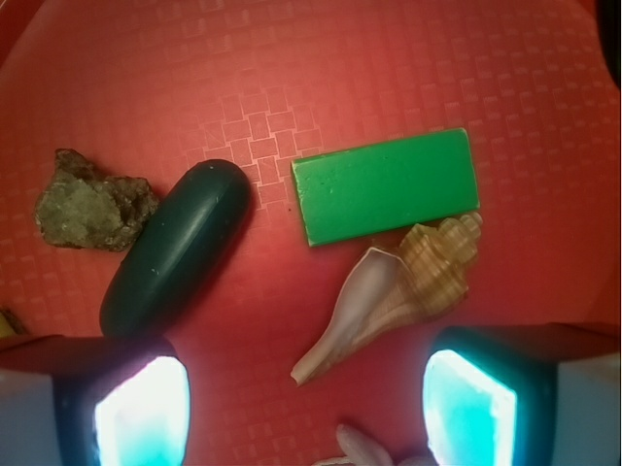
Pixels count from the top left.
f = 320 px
What's the distance from my viewpoint to the spot at column 455, row 29? [mm] Close to 120 millimeters.
what is distance of the spot at column 185, row 356 to the camera
[mm] About 124 millimeters.
Distance of the spot at column 379, row 387 from the lens? [mm] 128 millimeters.
